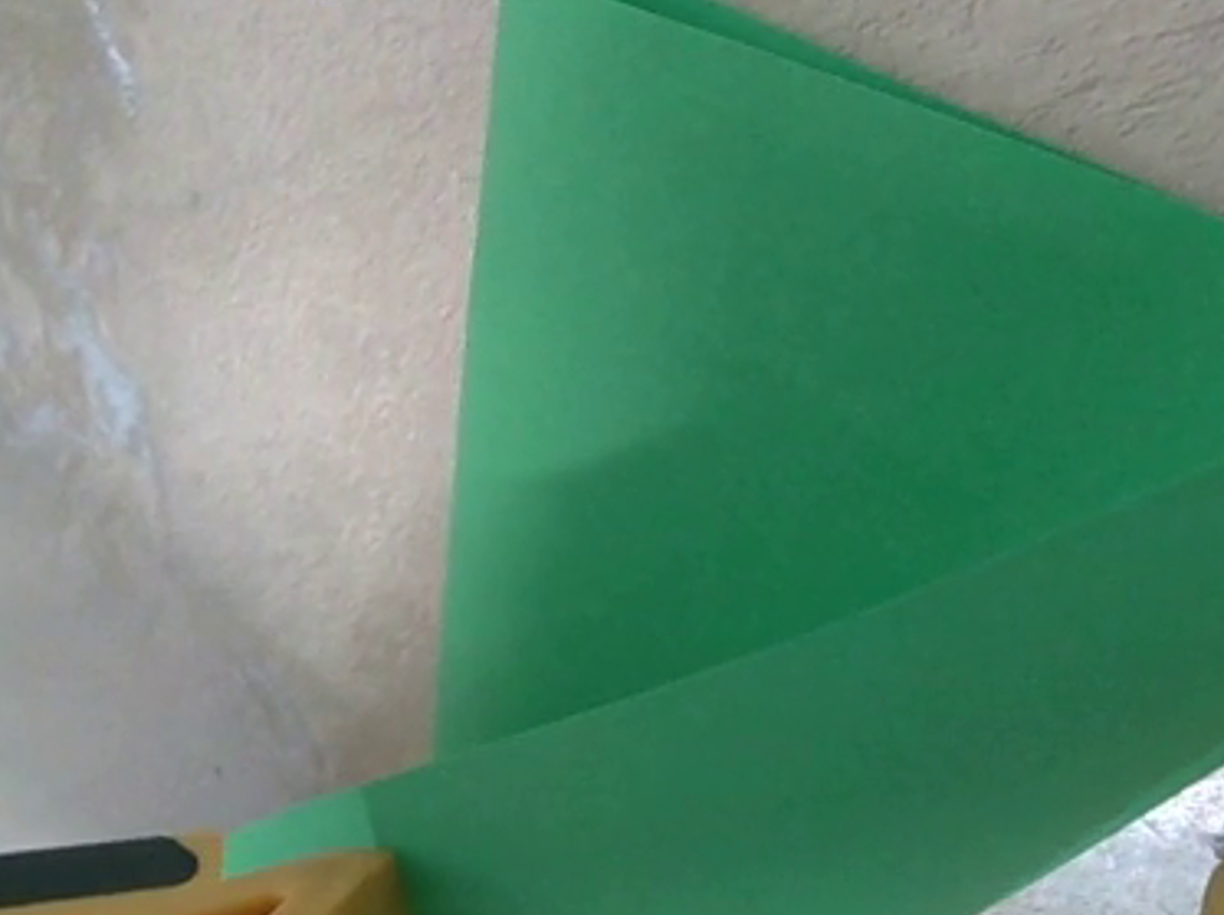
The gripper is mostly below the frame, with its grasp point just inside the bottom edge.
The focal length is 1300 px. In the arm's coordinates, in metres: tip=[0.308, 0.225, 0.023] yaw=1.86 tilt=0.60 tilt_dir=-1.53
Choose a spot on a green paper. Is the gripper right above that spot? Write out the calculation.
Green paper: at (933, 487)
Spot straight below the gripper: (815, 910)
Offset right in the image ≈ 0.003 m
Offset up in the image ≈ 0.031 m
Image right, in the arm's axes = (cos(yaw), sin(yaw)) = (cos(1.86), sin(1.86)) = (-0.285, 0.958)
Image up, in the arm's axes = (-sin(yaw), cos(yaw)) = (-0.958, -0.285)
Move = offset right × image right + offset up × image up = 0.003 × (-0.285, 0.958) + 0.031 × (-0.958, -0.285) = (-0.031, -0.006) m
Goal = tip + move = (0.308, 0.225) + (-0.031, -0.006) = (0.277, 0.219) m
Length of the move = √((-0.031)² + (-0.006)²) = 0.032 m
Lined up (within 0.02 m)? 0.032 ≥ 0.02, so no
